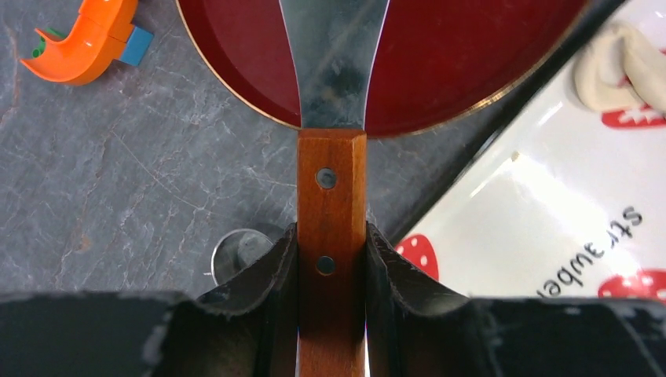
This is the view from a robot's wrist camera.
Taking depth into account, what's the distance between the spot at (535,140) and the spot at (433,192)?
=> ~7.5 centimeters
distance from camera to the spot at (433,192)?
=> Close to 24.8 centimeters.
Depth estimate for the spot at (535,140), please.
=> Around 22.7 centimeters.
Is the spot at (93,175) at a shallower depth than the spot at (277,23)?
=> no
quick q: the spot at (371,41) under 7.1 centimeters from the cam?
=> no
